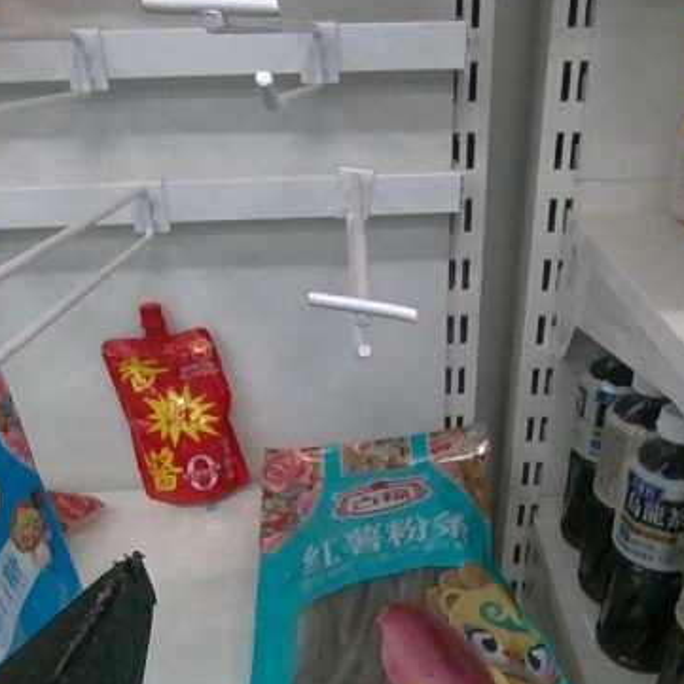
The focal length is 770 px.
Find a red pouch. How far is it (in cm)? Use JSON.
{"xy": [173, 417], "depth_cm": 63.9}
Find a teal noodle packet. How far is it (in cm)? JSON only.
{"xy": [421, 660], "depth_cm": 44.7}
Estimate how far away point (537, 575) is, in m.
0.714
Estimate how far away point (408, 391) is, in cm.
67.1
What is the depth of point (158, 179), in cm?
55.0
